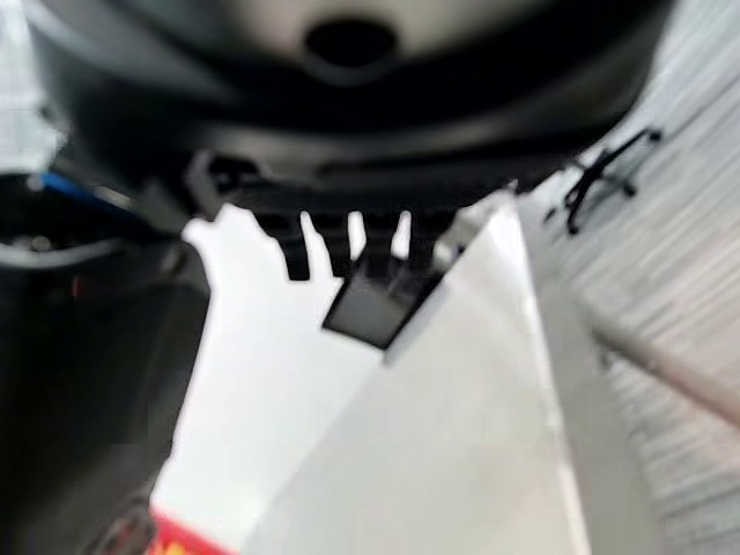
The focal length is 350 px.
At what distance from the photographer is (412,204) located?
8.5 cm

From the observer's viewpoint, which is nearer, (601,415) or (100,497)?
(100,497)

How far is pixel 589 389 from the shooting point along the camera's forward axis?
188mm

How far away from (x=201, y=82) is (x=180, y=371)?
0.056 m

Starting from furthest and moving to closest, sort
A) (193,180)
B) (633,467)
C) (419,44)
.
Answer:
(633,467) → (193,180) → (419,44)

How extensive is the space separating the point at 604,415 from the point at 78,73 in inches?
8.68

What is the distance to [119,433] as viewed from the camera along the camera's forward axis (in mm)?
60

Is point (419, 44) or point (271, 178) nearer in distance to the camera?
point (419, 44)

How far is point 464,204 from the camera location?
0.084 m

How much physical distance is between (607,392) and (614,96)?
18.1 cm

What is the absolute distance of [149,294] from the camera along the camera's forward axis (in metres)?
0.061

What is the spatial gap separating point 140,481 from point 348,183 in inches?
2.85

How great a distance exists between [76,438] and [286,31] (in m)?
0.066

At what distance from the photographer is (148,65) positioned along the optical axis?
0.047m

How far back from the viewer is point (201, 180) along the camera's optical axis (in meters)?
0.066

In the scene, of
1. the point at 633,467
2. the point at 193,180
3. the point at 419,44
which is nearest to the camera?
the point at 419,44

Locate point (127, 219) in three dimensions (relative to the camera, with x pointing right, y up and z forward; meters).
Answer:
(-0.042, 0.012, 0.060)

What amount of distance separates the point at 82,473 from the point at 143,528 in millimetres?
56

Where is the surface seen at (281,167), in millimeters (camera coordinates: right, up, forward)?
(-15, 21, 59)

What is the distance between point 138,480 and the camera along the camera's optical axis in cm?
6.9

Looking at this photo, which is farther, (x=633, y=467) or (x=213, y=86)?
(x=633, y=467)

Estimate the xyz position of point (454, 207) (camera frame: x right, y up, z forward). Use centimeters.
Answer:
(2.1, 2.0, 8.6)

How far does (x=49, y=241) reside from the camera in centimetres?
5.7
